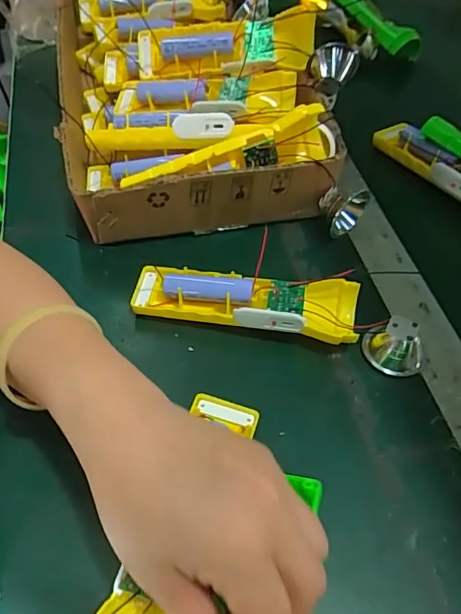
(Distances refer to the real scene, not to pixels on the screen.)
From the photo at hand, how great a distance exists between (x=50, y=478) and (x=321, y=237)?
0.964 ft

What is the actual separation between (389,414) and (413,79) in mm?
512

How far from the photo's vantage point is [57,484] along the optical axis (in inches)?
11.10

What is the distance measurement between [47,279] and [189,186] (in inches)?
5.44

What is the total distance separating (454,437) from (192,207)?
253 millimetres

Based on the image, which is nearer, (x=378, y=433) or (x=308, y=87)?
(x=378, y=433)

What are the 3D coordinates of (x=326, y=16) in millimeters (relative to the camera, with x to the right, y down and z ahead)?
(118, -364, 669)

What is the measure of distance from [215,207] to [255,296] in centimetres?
9.4

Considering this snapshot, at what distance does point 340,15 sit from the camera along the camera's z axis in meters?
0.665

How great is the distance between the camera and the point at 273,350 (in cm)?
35.9

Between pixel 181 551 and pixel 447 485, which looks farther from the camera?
pixel 447 485

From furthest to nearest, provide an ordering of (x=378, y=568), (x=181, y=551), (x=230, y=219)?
1. (x=230, y=219)
2. (x=378, y=568)
3. (x=181, y=551)

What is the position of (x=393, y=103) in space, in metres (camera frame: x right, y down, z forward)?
(0.210, -0.263, 0.691)

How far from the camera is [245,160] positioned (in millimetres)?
392

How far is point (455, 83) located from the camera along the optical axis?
66.8cm

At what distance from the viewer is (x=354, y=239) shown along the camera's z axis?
1.424 ft

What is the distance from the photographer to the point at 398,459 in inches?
12.17

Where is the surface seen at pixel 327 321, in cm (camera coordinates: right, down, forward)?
(6.7, 1.2, 35.1)

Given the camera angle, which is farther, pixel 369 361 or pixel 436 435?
pixel 369 361

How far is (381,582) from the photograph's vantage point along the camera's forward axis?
0.260 m

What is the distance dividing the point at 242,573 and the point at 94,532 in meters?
0.130

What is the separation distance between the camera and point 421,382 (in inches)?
13.63

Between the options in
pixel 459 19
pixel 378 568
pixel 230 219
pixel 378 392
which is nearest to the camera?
pixel 378 568
